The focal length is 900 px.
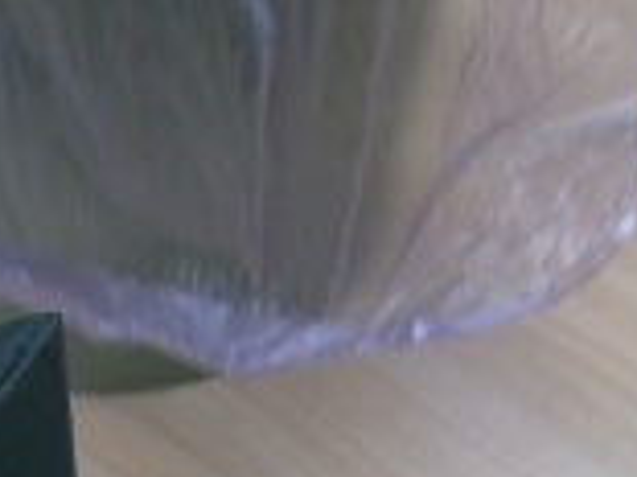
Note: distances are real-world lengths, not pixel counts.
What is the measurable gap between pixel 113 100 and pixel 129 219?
2.6 centimetres

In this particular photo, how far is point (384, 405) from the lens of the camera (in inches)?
9.10

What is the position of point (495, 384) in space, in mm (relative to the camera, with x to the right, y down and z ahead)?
(47, 39, 239)

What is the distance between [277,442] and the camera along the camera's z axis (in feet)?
0.725

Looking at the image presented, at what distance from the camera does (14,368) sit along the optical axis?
0.082 meters

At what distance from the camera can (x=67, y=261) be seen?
0.178m

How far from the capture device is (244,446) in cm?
21.9

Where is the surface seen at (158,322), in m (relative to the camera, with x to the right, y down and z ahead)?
(-0.033, 0.018, 0.184)

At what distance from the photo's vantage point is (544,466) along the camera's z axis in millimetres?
221

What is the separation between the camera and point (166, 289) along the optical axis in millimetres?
185

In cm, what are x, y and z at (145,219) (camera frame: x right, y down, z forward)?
(-3.4, -0.3, 17.5)

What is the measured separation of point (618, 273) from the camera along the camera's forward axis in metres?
0.274

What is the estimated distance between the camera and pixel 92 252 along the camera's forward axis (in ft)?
0.584
